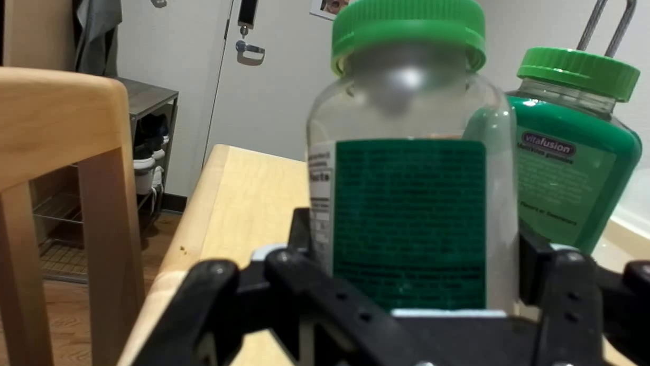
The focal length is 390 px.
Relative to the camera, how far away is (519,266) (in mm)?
135

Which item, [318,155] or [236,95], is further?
[236,95]

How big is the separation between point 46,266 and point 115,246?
1.494 metres

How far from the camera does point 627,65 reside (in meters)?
0.200

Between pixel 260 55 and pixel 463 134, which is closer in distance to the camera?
pixel 463 134

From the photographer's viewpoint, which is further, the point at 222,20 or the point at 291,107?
the point at 291,107

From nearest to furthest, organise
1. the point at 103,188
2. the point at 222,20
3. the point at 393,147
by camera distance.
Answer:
1. the point at 393,147
2. the point at 103,188
3. the point at 222,20

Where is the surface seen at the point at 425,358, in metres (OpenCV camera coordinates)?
(0.019, 0.032, 0.072)

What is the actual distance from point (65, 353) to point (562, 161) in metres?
1.422

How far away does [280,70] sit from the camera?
2.054 meters

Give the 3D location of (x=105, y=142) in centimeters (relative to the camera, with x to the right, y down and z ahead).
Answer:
(-17.2, -3.2, 30.6)

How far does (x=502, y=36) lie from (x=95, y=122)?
1643mm

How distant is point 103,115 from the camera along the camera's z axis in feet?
0.980

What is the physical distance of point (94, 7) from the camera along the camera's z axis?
5.137ft

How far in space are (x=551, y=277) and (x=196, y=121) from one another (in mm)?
2138

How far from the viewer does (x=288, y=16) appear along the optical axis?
6.407ft

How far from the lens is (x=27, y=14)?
4.243ft

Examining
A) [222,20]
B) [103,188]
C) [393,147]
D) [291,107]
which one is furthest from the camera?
[291,107]

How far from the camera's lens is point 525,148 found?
211mm

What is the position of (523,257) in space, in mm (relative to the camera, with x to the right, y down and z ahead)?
(69, 26, 133)

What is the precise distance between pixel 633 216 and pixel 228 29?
1896mm

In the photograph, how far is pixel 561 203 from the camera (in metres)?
0.205

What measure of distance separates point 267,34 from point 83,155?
1843mm
